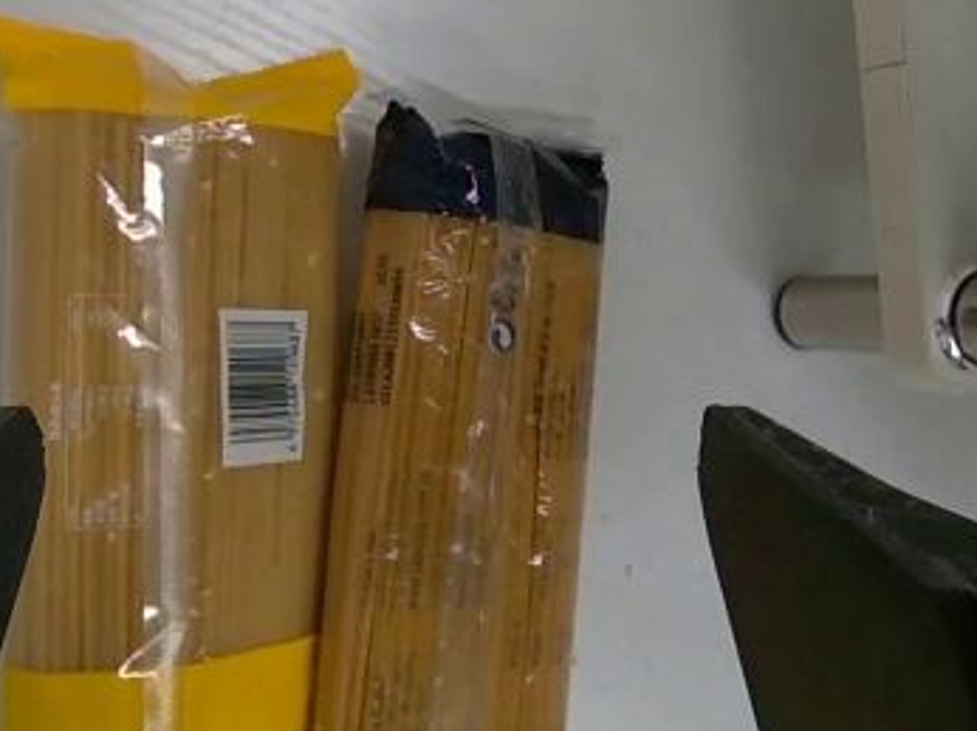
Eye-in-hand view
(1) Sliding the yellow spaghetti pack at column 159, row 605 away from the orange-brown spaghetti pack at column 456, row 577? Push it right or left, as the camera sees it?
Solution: Left
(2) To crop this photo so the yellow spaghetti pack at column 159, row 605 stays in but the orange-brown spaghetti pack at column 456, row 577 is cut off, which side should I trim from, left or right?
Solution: Right
